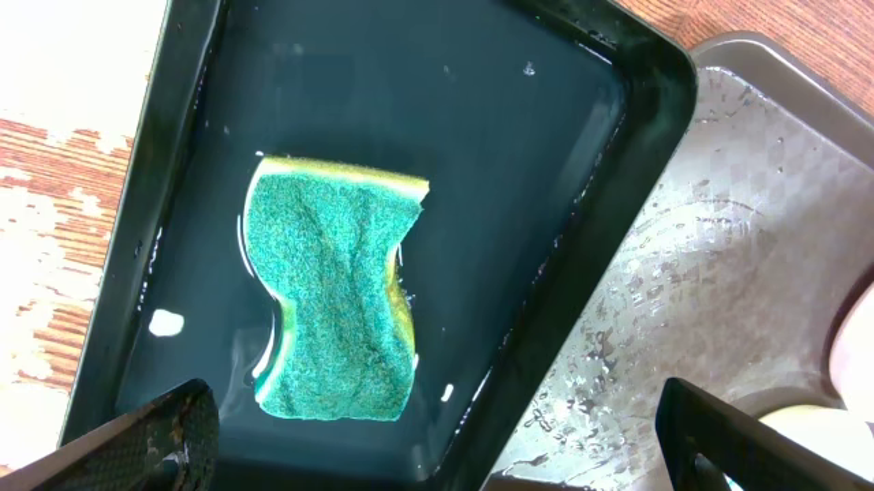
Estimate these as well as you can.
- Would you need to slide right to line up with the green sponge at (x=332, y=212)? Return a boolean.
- false
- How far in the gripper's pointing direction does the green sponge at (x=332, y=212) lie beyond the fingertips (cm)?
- The green sponge at (x=332, y=212): 8.6 centimetres.
